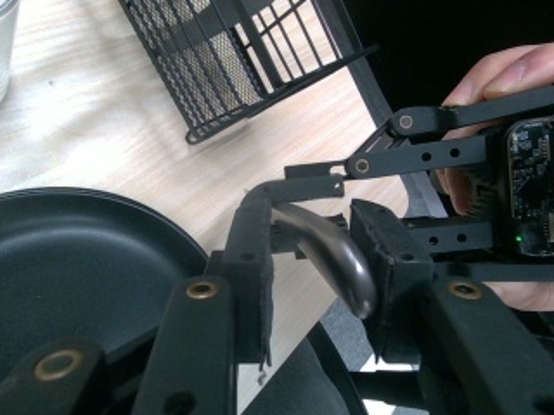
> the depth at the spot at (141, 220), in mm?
240
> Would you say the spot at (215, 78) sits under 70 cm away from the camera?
Yes
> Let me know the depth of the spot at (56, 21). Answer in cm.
25.3
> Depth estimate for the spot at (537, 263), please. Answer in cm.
13.6
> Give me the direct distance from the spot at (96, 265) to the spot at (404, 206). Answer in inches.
14.6
